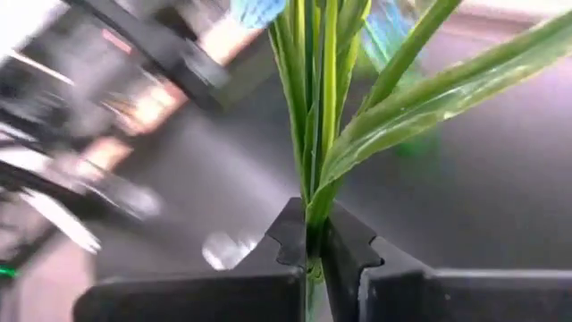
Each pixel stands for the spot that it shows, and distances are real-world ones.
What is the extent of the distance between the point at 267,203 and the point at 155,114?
47.8 cm

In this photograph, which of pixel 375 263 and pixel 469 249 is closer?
pixel 375 263

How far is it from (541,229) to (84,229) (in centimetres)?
73.7

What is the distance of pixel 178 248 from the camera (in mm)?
481

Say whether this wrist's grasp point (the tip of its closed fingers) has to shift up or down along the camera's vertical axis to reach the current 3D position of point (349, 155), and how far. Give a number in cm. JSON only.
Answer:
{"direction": "up", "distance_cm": 2.0}

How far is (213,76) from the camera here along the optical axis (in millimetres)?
693

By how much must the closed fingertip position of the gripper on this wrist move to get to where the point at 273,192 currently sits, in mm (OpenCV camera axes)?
(-37, 30, 346)

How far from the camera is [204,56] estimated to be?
0.72 metres

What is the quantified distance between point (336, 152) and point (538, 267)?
305 mm

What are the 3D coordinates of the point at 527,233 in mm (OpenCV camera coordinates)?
(236, 72, 287)

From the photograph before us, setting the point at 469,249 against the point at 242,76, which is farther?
the point at 242,76

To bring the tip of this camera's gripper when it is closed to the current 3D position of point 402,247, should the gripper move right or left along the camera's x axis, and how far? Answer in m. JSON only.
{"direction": "right", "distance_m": 0.117}

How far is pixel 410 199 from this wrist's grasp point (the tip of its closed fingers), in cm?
28.3

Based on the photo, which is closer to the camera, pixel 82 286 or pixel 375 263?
pixel 375 263

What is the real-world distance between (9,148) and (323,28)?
66.9cm

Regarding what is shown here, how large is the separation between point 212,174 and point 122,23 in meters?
0.34

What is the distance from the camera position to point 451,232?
0.32 metres

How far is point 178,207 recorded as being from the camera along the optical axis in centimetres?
53.5

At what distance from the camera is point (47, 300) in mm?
556

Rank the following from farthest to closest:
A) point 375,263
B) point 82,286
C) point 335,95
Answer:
point 82,286 > point 335,95 > point 375,263

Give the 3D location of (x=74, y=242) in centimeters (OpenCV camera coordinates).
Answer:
(-46.6, 17.4, 61.8)

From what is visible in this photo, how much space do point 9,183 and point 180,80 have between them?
367mm

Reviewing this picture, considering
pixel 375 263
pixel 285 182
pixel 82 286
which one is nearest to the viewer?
pixel 375 263

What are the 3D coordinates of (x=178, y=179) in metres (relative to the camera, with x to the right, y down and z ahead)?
(-0.224, 0.035, 0.577)

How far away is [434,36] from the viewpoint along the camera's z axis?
0.48 m

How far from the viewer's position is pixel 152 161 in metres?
0.65

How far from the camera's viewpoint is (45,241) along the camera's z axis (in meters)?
0.65
